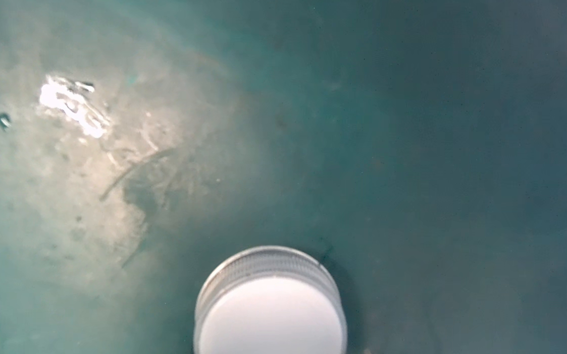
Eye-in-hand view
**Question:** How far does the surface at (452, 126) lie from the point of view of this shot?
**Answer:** The depth is 9 cm.

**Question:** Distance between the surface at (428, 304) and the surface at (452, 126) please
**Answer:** The distance is about 5 cm.

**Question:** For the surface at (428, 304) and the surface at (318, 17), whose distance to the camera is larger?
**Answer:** The surface at (428, 304) is more distant.

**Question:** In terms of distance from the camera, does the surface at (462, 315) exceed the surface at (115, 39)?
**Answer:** yes

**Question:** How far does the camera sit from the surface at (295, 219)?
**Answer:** Depth: 9 cm.

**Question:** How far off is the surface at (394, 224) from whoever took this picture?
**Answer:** 9 cm or so.

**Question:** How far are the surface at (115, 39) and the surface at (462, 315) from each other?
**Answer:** ~12 cm

